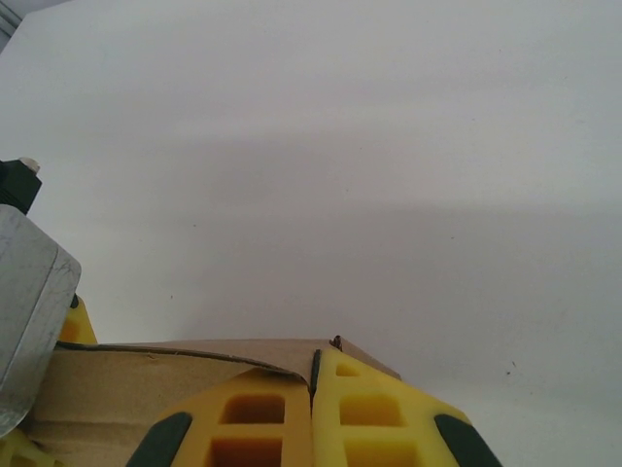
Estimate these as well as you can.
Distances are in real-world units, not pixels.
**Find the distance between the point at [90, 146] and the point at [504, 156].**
About 379 mm

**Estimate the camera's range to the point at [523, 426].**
About 166 mm

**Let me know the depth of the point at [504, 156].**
About 222 mm

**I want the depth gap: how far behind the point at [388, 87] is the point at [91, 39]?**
About 215 mm

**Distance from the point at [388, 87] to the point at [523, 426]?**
About 225 mm

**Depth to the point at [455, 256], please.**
About 208 mm

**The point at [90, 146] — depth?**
About 385 mm

